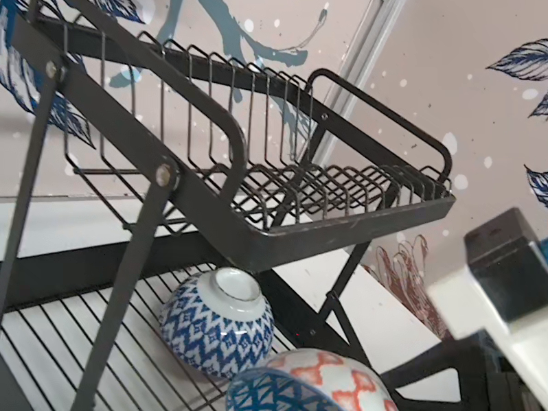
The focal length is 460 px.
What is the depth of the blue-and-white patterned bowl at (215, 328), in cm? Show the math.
Real size ≈ 9.5 cm
Opposite edges: (170, 347), (266, 300)
Apparent size = √((266 − 170)² + (347 − 300)²) = 107 px
Distance = focal length × real size ÷ apparent size = 460 × 9.5 ÷ 107 = 40.8 cm
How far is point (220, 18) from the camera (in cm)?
63.4
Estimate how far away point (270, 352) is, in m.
0.480
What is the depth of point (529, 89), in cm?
67.9
